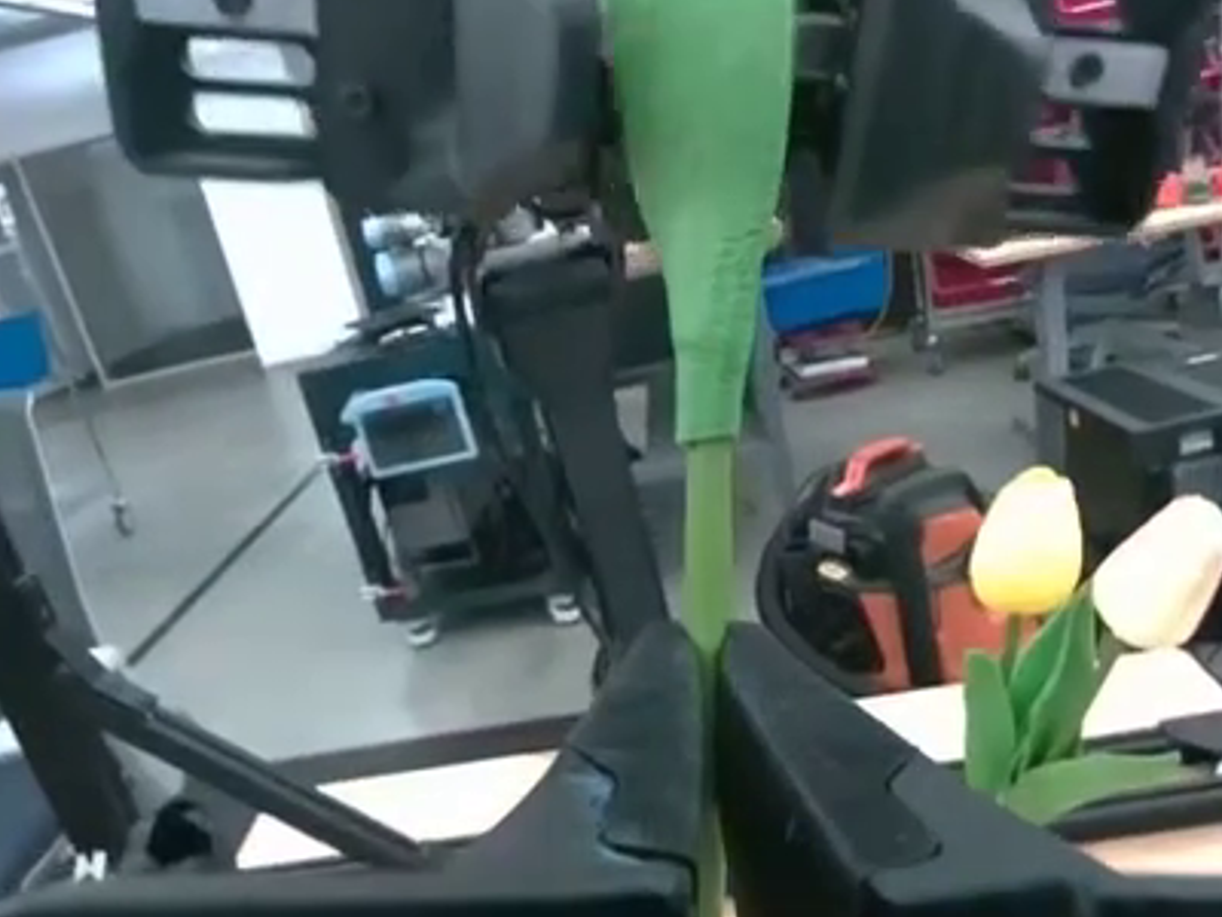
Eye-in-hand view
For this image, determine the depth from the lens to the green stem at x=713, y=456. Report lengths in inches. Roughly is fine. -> 4 inches
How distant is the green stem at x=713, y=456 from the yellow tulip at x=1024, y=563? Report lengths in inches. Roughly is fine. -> 10 inches
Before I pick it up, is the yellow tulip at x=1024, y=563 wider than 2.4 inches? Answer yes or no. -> no
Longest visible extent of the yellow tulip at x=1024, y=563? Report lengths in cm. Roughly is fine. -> 5 centimetres
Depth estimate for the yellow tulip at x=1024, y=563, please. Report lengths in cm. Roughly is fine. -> 32 centimetres
